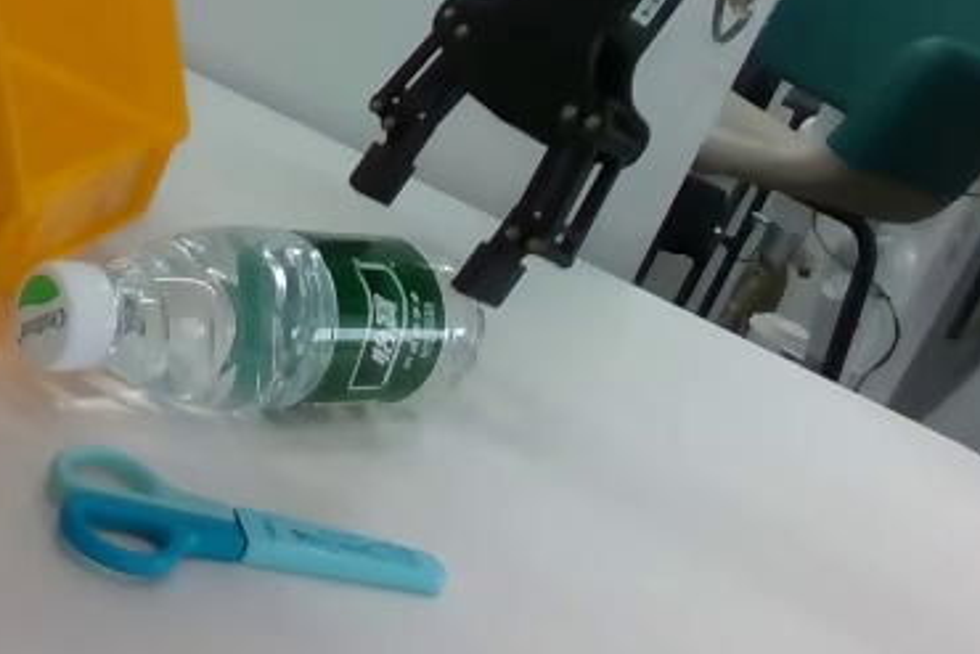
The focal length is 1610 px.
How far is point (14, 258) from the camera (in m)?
0.484
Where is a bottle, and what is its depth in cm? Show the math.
Location: (234, 316)
Edges: (250, 229), (250, 409)
Size in pixels = 409 - 229 = 180 px
True size ≈ 5.8 cm
Depth = focal length × true size / size in pixels = 1610 × 5.8 / 180 = 51.9 cm
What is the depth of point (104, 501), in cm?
43.7
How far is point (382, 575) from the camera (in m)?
0.465
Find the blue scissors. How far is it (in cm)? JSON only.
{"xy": [141, 507], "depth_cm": 44.3}
